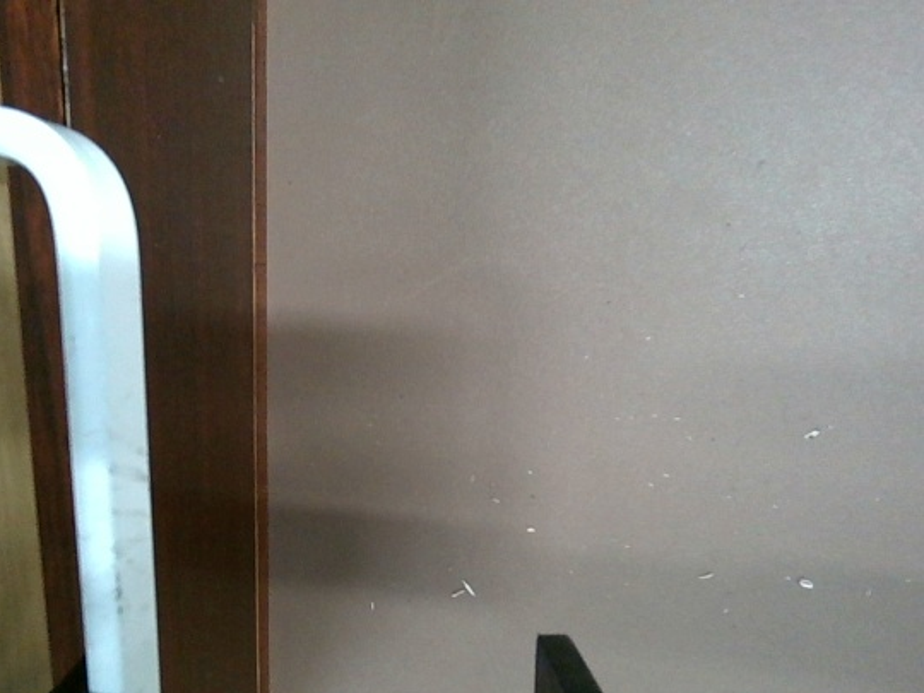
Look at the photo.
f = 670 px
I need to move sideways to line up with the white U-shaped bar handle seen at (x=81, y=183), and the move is 4 centimetres to the left.
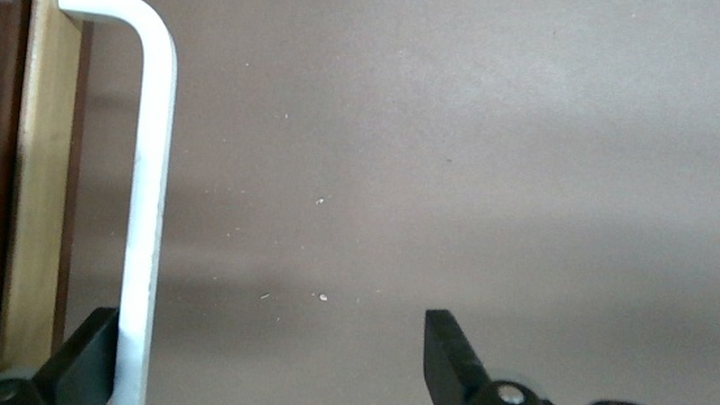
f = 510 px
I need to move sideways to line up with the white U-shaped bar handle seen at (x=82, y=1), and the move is 5 centimetres to the left.
